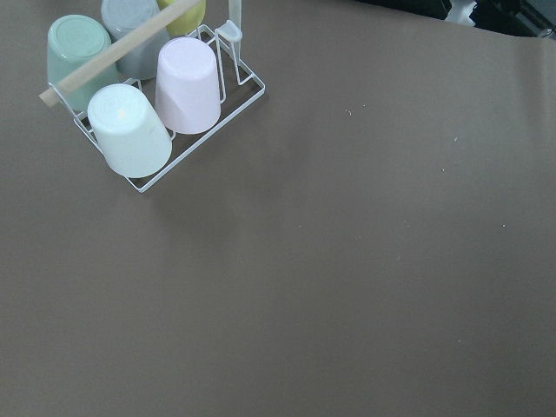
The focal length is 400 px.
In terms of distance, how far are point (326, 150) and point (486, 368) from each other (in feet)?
1.198

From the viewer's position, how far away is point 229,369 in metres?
0.499

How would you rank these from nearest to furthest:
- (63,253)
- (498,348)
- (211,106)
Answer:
(211,106) < (63,253) < (498,348)

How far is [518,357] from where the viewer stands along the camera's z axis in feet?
1.785

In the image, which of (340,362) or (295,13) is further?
(295,13)

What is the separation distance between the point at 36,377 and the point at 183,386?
171mm

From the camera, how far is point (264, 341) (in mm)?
511

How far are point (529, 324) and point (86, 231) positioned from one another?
0.607 m

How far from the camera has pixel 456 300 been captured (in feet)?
1.811

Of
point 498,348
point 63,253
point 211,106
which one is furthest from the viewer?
point 498,348

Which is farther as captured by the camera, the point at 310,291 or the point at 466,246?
the point at 466,246

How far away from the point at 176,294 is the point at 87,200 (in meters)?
0.170

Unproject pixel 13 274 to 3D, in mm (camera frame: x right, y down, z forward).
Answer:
(-325, 79, 494)

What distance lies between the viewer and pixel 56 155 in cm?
53.2

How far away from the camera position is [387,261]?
0.552 metres

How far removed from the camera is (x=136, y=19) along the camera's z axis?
0.419 m

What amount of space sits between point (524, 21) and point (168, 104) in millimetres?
641

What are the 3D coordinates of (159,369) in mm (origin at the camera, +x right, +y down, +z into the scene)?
(-144, 192, 489)

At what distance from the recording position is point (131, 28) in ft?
1.370

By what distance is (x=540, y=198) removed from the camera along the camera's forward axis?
23.68 inches

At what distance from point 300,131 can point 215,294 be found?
25.6 centimetres

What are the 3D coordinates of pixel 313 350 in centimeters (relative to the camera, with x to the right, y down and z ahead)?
(4.4, 17.8, 51.5)

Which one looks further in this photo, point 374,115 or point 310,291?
point 374,115
